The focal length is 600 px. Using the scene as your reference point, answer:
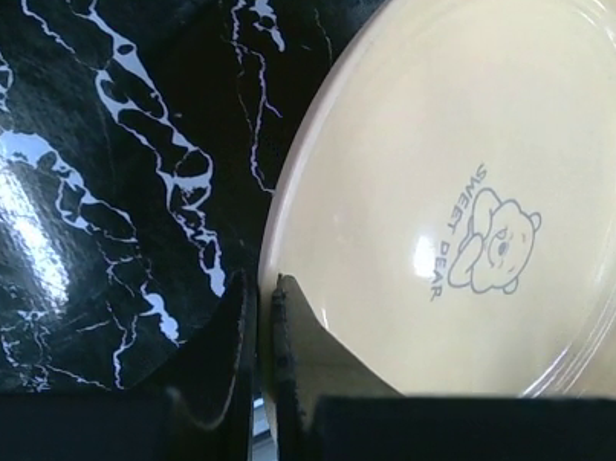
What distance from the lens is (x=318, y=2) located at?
282mm

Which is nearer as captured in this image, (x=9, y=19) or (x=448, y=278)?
(x=448, y=278)

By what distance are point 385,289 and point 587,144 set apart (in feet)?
0.304

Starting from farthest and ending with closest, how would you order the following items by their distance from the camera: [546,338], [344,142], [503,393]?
1. [546,338]
2. [344,142]
3. [503,393]

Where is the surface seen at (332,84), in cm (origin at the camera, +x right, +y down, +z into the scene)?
(0.5, -3.1, 12.6)

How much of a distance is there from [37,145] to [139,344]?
112 millimetres

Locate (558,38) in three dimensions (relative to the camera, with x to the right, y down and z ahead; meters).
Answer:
(0.077, -0.059, 0.183)

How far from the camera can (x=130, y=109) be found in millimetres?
269

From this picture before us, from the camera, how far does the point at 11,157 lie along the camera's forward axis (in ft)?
0.847

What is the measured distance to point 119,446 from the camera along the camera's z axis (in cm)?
3.2

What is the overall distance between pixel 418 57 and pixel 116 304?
0.203m

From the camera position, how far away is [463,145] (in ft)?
0.598

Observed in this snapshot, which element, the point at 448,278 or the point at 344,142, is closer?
the point at 344,142

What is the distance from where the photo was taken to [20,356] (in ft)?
0.941

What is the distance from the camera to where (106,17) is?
0.254m

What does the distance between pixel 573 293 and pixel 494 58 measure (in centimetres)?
10.5

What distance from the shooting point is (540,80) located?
0.188 m

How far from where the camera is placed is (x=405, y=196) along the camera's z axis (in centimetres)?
17.6

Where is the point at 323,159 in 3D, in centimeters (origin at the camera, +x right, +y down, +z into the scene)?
(0.4, -1.8, 14.8)

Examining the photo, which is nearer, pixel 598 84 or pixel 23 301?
pixel 598 84

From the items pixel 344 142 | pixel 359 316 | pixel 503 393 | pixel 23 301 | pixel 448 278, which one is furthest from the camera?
pixel 23 301

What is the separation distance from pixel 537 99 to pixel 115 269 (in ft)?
0.667
